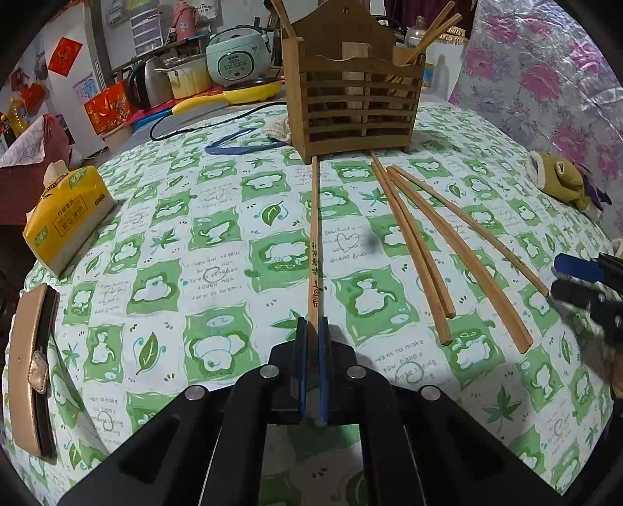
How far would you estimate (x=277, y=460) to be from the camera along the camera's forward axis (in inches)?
3.33

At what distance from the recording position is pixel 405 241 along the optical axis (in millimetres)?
169

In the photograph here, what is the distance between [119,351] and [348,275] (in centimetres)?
16.3

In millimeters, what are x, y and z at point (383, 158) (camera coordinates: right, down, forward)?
(82, -123, 248)

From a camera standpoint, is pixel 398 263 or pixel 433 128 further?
pixel 433 128

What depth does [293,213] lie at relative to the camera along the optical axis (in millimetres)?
187

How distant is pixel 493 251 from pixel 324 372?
0.179 metres

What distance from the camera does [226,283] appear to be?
0.481 feet

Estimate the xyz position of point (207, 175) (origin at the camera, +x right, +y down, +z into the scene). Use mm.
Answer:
(-114, -98, 229)

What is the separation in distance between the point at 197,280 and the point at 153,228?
88mm

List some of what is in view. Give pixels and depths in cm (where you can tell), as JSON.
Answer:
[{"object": "tan wallet", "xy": [32, 369]}, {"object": "blue band", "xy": [241, 146]}, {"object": "plush toy", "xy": [560, 182]}, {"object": "black cable", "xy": [197, 128]}, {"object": "wooden chopstick", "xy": [314, 233], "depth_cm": 17.2}, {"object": "slatted wooden utensil holder", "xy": [356, 101], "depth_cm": 20.3}]

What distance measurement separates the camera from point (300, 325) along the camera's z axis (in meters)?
0.112

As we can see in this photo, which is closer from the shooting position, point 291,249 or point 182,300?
point 182,300

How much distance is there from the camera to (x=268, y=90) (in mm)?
451

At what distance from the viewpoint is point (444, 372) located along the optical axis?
109 millimetres

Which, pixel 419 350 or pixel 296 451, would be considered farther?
pixel 419 350

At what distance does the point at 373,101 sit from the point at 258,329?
241mm

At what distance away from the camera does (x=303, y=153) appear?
237 mm
